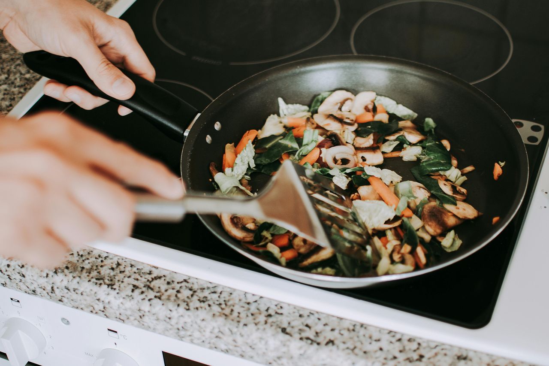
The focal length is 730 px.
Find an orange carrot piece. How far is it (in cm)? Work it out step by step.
Location: (387, 195)
Endpoints: (369, 177), (411, 216)
Apparent span = √((411 - 369)² + (216 - 177)²) = 57 px
True span ≈ 4.8 cm
Distance from the camera = focal length × true span / apparent span = 730 × 4.8 / 57 = 61.5 cm
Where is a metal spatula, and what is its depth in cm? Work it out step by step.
Location: (280, 208)
Endpoints: (137, 197), (356, 216)
Apparent span = √((356 - 137)² + (216 - 197)²) = 220 px
True span ≈ 16.2 cm
Distance from the camera = focal length × true span / apparent span = 730 × 16.2 / 220 = 53.8 cm
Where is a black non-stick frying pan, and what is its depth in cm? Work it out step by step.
Location: (331, 74)
Endpoints: (24, 58), (527, 166)
Apparent span = √((527 - 24)² + (166 - 58)²) = 514 px
True span ≈ 46.1 cm
Distance from the camera = focal length × true span / apparent span = 730 × 46.1 / 514 = 65.5 cm
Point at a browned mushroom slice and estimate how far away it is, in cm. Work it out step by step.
Location: (438, 219)
Endpoints: (421, 214), (460, 223)
Apparent span = √((460 - 421)² + (223 - 214)²) = 40 px
True span ≈ 3.3 cm
Distance from the camera = focal length × true span / apparent span = 730 × 3.3 / 40 = 60.2 cm
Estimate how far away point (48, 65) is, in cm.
64.4
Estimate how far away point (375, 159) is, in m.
0.65
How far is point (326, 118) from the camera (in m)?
0.68
